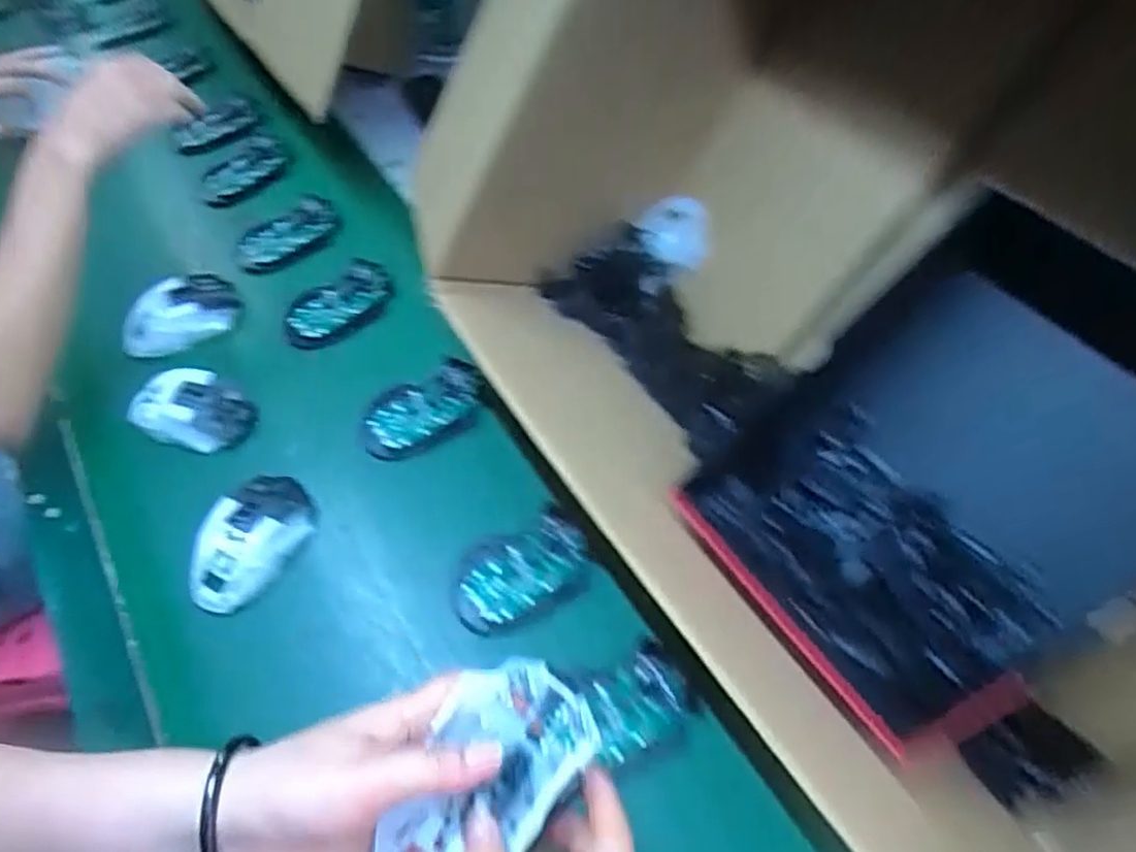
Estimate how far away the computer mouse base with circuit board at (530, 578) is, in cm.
55.2
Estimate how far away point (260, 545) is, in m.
0.560
